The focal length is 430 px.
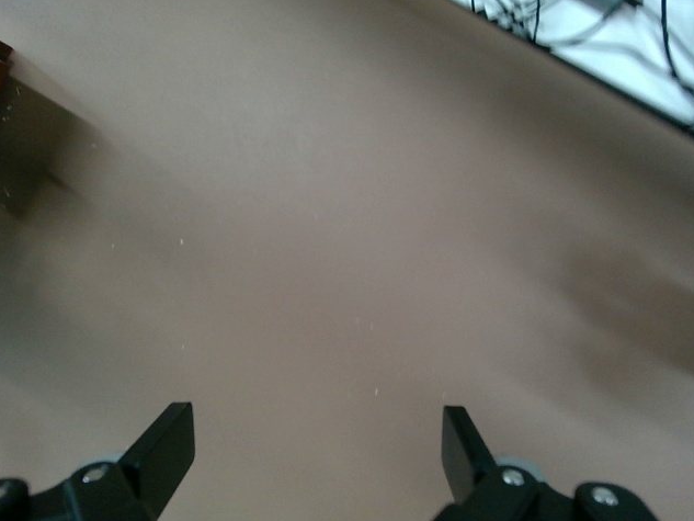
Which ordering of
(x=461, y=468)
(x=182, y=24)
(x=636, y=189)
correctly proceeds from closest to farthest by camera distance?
(x=461, y=468) < (x=636, y=189) < (x=182, y=24)

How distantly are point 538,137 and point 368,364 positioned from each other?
369mm

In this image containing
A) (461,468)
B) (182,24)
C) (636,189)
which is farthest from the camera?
(182,24)

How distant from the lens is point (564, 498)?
0.341 feet

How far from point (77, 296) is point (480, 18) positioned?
0.673 m

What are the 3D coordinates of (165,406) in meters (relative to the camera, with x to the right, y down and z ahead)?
(-0.258, 0.207, 0.599)

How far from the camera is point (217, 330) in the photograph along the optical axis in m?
0.588

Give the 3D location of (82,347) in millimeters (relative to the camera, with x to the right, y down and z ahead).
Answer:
(-381, 125, 609)

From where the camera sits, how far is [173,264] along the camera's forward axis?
593mm

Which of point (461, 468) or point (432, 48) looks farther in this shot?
point (432, 48)

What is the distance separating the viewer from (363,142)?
56.3cm

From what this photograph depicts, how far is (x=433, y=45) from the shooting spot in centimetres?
55.2

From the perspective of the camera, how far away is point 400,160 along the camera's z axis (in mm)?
559

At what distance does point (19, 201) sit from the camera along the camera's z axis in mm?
614

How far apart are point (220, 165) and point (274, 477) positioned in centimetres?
43.8

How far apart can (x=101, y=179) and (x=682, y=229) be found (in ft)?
2.553

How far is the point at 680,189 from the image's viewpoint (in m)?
0.524

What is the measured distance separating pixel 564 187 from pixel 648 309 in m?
0.189

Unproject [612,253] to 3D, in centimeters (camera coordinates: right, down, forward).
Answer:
(33.8, -0.8, 53.4)

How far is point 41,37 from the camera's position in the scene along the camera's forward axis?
1.987ft

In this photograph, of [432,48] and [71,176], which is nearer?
[432,48]

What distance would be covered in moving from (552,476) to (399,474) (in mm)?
199
